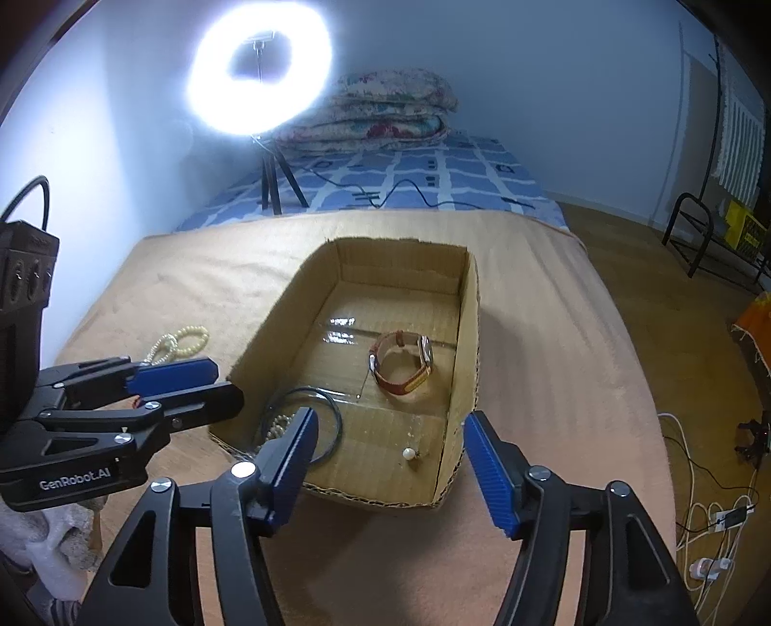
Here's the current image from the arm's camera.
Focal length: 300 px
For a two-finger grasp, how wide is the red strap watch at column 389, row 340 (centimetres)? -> 5.6 centimetres.
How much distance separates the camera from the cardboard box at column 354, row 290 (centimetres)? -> 35.5 centimetres.
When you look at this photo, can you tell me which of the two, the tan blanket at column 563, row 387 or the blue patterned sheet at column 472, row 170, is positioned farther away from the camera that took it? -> The blue patterned sheet.
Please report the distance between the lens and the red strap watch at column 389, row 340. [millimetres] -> 282 millimetres.
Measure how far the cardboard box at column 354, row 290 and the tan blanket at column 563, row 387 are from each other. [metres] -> 0.258 metres.
